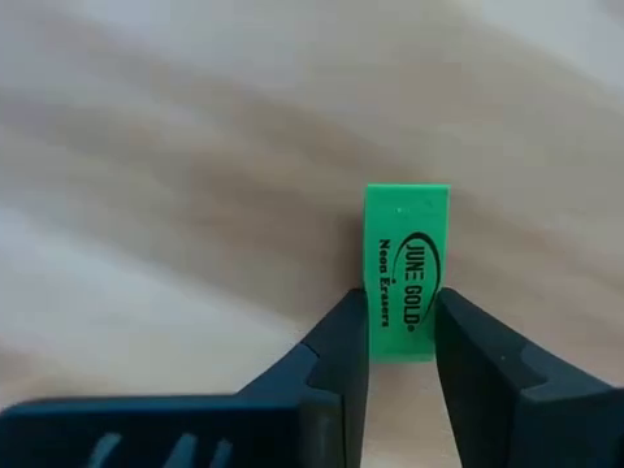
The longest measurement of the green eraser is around 4.4 cm.
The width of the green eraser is 1.9 cm.
